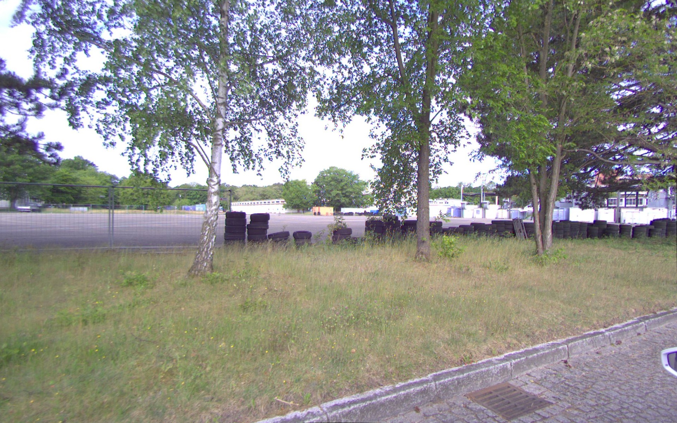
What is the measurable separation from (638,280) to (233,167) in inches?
333

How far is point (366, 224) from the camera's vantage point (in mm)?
11897

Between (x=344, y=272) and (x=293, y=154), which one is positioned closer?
(x=344, y=272)

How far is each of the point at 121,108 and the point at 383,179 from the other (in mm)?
7808

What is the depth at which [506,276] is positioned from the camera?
22.0ft

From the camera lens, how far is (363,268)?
723 cm

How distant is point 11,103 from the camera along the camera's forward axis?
6735 millimetres

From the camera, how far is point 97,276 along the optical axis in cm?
604

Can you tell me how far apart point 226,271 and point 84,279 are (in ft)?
7.47

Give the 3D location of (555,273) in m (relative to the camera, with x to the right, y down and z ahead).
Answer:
(4.36, 1.17, 7.05)

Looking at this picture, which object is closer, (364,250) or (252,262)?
(252,262)

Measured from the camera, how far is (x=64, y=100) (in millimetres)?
6504

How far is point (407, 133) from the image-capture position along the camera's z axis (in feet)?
24.5

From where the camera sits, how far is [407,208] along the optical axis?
11411 mm

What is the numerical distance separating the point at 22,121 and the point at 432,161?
9520 mm

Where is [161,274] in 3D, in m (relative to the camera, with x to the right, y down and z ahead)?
(-3.19, 1.04, 6.17)

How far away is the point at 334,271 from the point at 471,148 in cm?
641

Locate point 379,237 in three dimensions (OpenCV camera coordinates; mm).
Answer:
(1260, 746, 11423)

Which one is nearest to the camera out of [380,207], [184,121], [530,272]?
[184,121]

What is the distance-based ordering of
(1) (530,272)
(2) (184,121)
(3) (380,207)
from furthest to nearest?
1. (3) (380,207)
2. (1) (530,272)
3. (2) (184,121)

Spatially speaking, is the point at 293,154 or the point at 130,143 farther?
the point at 293,154

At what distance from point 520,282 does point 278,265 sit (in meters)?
4.38

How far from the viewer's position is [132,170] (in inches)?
263
